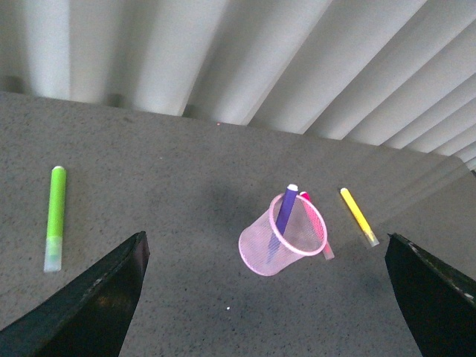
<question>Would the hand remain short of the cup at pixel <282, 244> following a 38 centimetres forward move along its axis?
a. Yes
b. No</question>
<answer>b</answer>
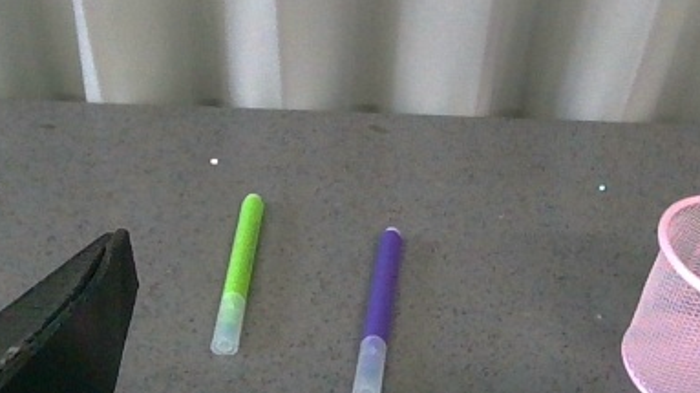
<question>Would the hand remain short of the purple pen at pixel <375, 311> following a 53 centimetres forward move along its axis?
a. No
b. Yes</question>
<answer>a</answer>
